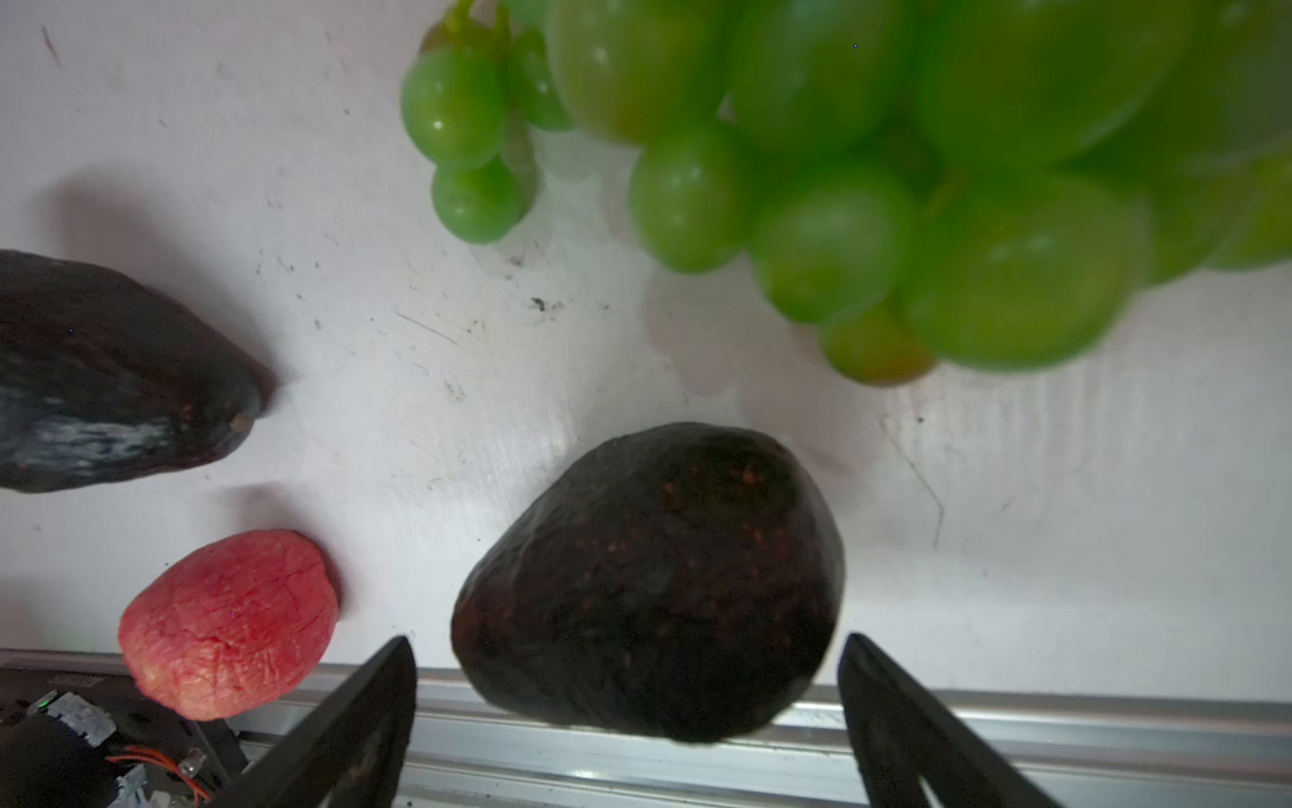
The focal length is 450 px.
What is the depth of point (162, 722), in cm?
24.7
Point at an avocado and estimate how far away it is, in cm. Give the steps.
Position in the image: (128, 391)
Edge pixels: (131, 279), (131, 478)
Span in the image = 478 - 279 = 199 px
Physical span ~ 5.6 cm
Depth = focal length * physical span / span in the image = 450 * 5.6 / 199 = 12.7 cm
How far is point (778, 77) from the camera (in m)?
0.05
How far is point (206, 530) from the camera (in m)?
0.19
